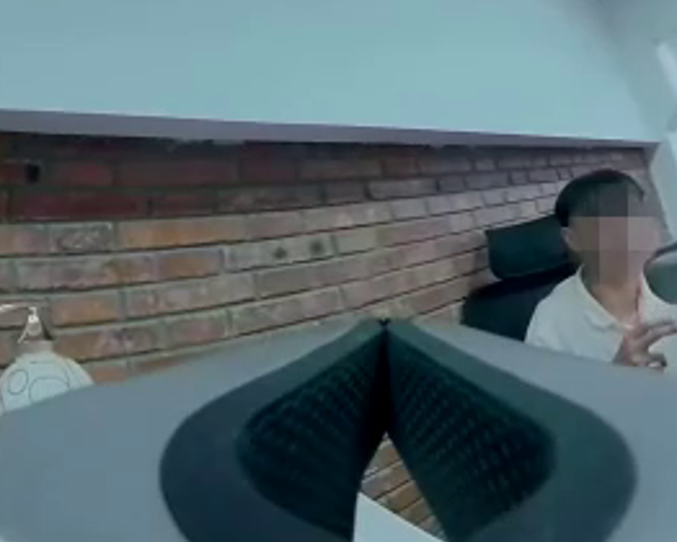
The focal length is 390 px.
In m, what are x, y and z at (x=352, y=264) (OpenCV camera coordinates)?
(0.031, -0.013, 0.890)

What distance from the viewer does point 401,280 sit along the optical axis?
95.0 centimetres

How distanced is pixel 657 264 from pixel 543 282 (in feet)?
3.035

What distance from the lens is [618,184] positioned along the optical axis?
0.727 metres

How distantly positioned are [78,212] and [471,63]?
1082 millimetres

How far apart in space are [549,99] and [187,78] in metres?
1.280

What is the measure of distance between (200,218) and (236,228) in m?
0.073

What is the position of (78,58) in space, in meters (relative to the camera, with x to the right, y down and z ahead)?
(-0.430, -0.305, 0.510)

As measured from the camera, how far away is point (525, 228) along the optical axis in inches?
41.37

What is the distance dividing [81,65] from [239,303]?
495mm

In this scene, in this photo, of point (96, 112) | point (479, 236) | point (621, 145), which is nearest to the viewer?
point (96, 112)

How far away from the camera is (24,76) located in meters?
0.469

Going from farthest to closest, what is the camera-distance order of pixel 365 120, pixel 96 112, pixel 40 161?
1. pixel 365 120
2. pixel 40 161
3. pixel 96 112

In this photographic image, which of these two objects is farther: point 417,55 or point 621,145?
point 621,145

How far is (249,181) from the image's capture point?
78.8 centimetres

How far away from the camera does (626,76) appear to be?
191.3cm

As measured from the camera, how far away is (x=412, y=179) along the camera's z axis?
1.006 m

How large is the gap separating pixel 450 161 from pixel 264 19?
26.48 inches

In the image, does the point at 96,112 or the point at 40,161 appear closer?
the point at 96,112

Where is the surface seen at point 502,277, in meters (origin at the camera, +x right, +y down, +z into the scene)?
(0.430, 0.033, 1.007)

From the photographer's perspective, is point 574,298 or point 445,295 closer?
point 574,298

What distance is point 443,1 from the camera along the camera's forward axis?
39.59 inches

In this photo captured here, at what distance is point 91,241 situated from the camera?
639 millimetres
